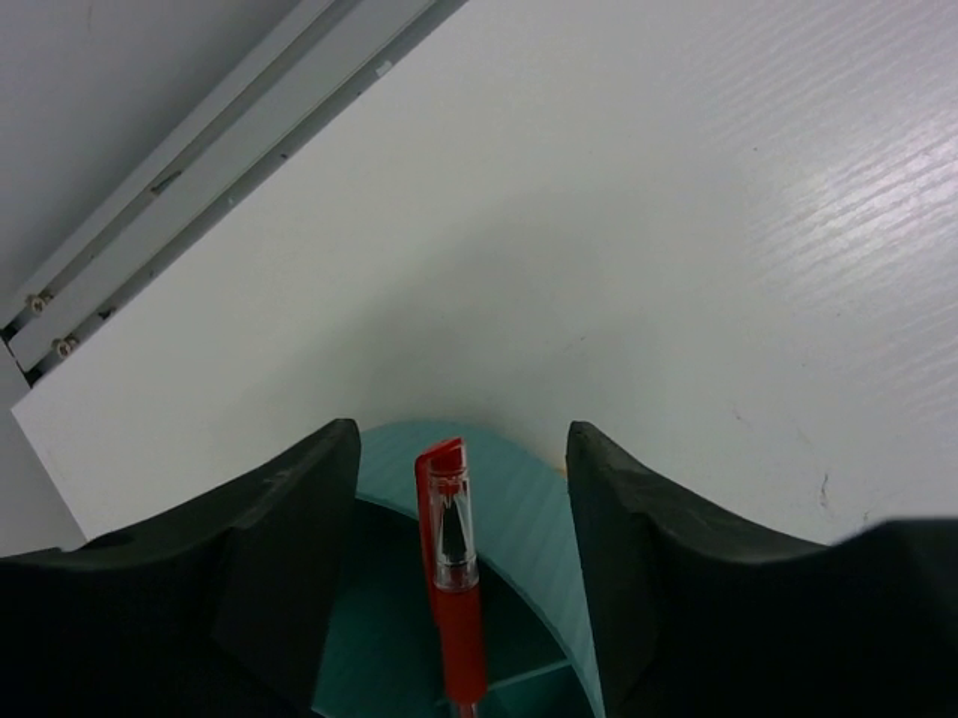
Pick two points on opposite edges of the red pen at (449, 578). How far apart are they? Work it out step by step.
Physical size ≈ 1.2 cm
Endpoints: (426, 581), (478, 576)
Size in the image = √((478 − 426)² + (581 − 576)²) = 52 px
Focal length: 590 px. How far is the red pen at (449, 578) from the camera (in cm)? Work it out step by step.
Distance = focal length × physical size / size in the image = 590 × 1.2 / 52 = 13.6 cm
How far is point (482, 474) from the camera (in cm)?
17.9
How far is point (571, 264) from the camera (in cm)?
21.6
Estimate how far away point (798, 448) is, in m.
0.202
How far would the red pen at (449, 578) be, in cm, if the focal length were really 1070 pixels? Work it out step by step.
Distance = focal length × physical size / size in the image = 1070 × 1.2 / 52 = 24.7 cm
